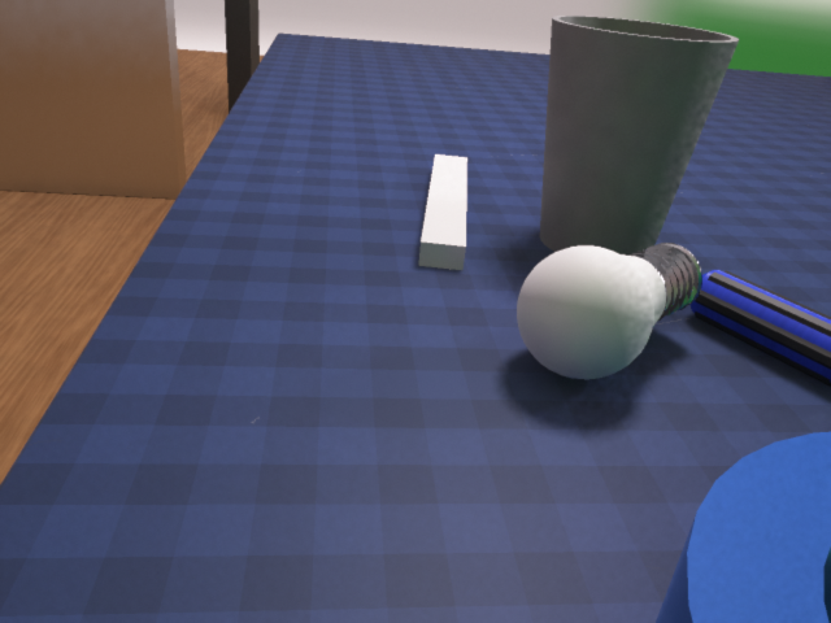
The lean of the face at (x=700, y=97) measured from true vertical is 7°.
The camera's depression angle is 28°.
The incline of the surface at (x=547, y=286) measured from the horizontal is 55°.
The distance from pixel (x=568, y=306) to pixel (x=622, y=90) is 115 mm.
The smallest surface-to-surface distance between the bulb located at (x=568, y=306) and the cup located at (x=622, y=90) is 43 mm.
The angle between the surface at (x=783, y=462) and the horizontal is 0°.
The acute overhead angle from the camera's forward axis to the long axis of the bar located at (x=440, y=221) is 1°.
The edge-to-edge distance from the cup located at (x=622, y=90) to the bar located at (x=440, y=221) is 36 mm.
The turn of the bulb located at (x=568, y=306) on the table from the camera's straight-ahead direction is 46°.
